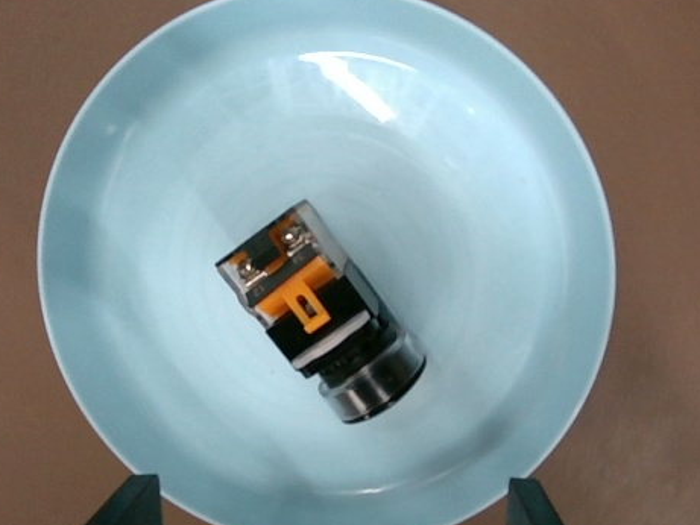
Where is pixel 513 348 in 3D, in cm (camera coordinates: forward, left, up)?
(19.9, -5.6, -2.9)

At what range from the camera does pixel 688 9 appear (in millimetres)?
183

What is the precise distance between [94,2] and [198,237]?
0.084m

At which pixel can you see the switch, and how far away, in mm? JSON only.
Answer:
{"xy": [321, 316], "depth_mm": 173}

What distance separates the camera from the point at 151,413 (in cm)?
21.3

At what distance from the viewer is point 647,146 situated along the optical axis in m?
0.191

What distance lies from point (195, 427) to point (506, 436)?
4.42 inches

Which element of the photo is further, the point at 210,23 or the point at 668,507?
the point at 668,507

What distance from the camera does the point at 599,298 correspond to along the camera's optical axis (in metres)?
0.184

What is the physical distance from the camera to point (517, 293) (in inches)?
7.73

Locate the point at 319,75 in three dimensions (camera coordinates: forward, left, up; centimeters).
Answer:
(19.3, 1.0, 6.0)

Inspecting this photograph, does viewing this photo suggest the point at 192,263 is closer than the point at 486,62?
No

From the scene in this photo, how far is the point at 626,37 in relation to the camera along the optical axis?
186 millimetres

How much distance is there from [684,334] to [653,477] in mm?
55

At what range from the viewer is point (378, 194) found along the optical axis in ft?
0.651

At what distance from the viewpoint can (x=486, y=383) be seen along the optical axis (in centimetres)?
20.3

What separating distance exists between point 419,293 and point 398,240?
20mm

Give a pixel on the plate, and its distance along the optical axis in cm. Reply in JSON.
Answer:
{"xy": [110, 222], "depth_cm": 20.3}

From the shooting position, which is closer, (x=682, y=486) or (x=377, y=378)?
(x=377, y=378)
